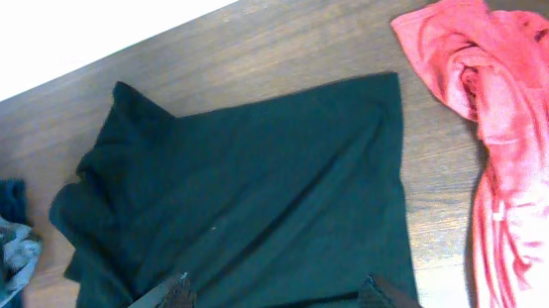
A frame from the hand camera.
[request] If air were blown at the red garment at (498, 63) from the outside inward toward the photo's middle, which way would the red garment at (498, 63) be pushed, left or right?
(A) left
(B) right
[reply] A
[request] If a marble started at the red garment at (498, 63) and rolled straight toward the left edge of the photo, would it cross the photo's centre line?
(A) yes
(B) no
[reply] A
